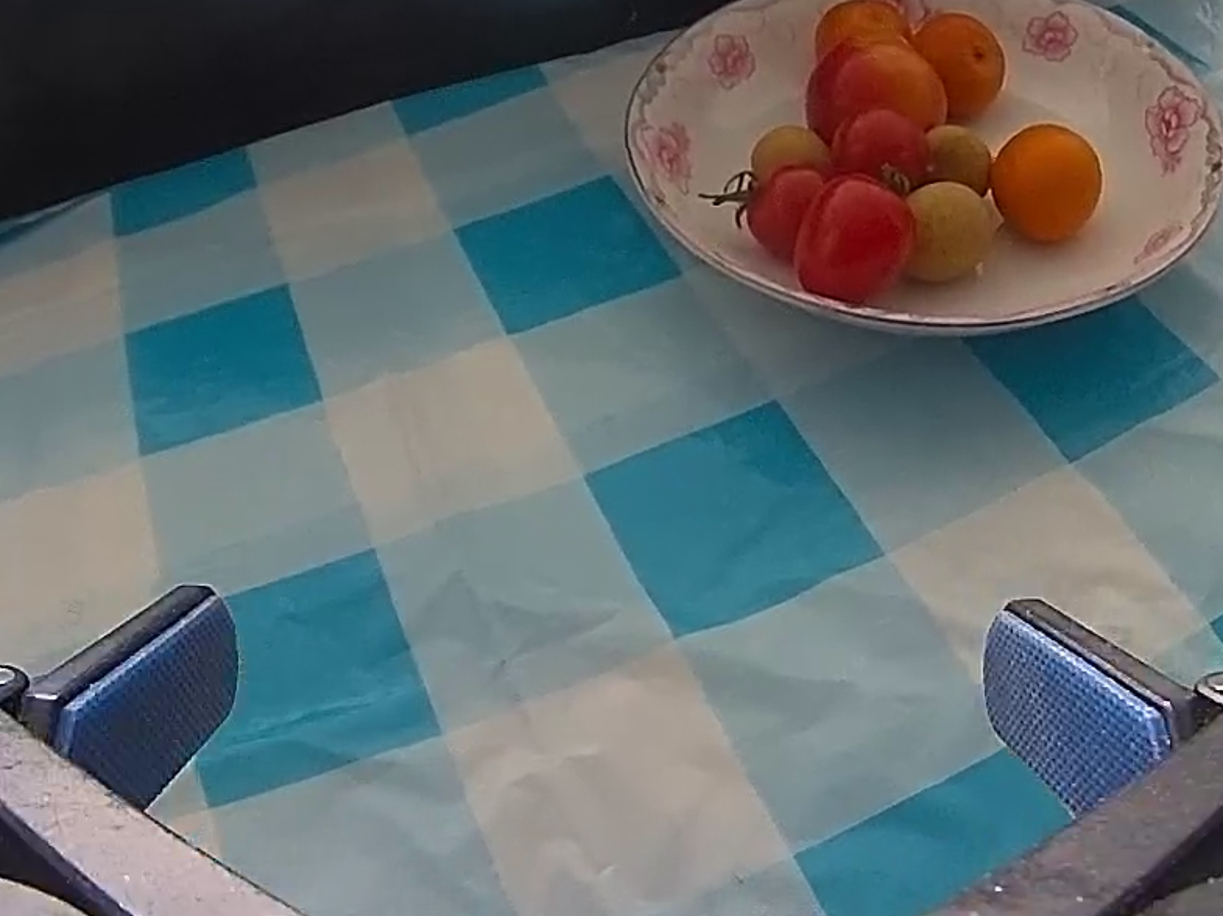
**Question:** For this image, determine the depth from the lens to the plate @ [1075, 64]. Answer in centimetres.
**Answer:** roughly 36.2 cm

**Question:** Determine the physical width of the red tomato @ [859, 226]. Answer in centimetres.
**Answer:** roughly 2.8 cm

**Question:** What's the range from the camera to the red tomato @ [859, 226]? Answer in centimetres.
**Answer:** roughly 28.5 cm

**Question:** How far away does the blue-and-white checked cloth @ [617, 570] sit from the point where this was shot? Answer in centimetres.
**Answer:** roughly 26.6 cm

